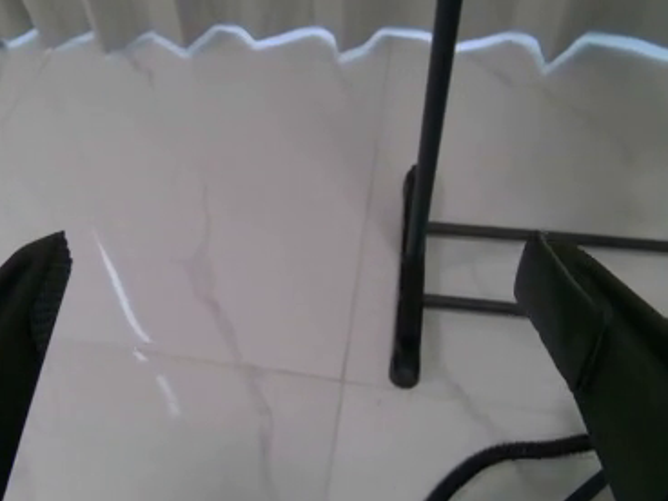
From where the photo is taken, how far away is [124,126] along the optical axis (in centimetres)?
114.3

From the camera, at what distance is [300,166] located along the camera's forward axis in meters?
1.073

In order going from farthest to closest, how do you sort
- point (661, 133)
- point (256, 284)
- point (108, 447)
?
point (661, 133) > point (256, 284) > point (108, 447)

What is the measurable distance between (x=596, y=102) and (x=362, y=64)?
448 millimetres

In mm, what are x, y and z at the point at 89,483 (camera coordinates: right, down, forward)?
(-314, 302, 712)

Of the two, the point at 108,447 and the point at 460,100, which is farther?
the point at 460,100

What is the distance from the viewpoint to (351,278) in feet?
3.017

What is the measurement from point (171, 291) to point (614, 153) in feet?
2.599

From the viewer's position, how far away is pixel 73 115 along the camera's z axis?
46.00 inches

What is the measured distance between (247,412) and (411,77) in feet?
2.536

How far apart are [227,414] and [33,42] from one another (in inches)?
42.12

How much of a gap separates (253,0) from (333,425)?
0.911m

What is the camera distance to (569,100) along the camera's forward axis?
3.870 ft

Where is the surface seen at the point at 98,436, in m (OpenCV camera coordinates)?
(-0.317, 0.253, 0.752)

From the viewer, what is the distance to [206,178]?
1.054 meters

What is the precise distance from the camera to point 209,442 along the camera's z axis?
0.753m

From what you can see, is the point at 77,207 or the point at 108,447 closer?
the point at 108,447

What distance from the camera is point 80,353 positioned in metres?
0.830

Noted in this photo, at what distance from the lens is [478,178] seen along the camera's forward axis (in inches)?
41.57

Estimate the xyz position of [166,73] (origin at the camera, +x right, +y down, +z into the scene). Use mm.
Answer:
(-365, -385, 1249)

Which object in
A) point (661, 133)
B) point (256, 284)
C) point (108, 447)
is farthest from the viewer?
point (661, 133)

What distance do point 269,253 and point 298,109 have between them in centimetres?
35.9

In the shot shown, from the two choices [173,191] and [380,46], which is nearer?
[173,191]
